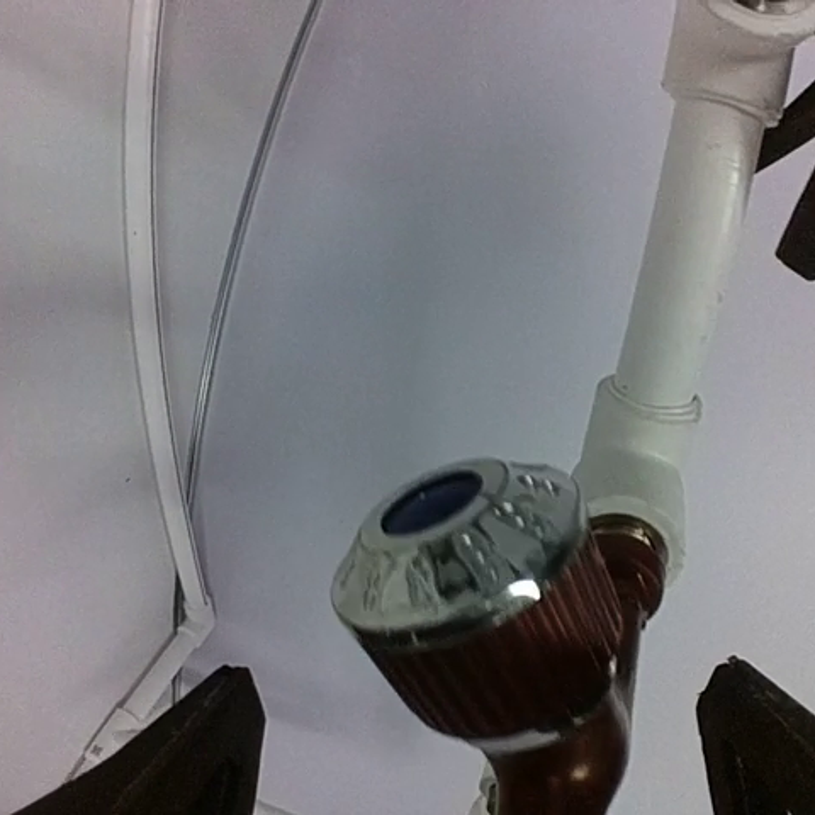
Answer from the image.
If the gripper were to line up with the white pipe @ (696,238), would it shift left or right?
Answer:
right
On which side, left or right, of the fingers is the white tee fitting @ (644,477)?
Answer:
right
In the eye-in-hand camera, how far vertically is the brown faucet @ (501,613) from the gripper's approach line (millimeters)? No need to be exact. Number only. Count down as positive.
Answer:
-37
